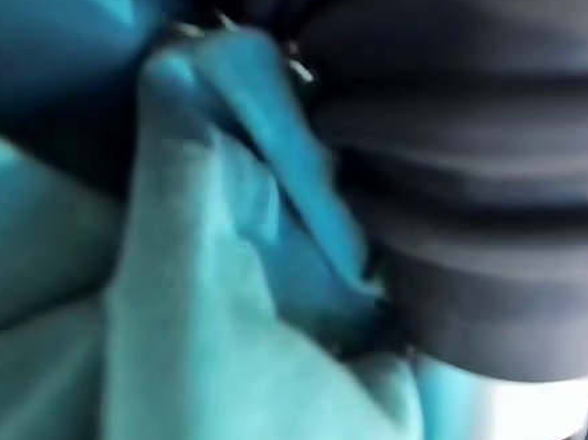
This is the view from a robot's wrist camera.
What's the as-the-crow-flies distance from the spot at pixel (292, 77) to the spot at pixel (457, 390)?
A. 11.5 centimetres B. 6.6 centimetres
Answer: B. 6.6 centimetres
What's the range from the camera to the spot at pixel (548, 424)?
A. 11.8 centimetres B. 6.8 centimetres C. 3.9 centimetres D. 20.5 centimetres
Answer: B. 6.8 centimetres
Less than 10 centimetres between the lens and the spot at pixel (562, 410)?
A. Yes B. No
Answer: A. Yes
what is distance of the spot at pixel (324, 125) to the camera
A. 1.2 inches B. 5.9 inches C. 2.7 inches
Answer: C. 2.7 inches
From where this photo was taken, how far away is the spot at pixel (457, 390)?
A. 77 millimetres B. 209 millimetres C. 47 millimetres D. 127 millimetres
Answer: A. 77 millimetres
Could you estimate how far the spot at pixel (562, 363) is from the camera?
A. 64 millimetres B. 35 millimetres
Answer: A. 64 millimetres
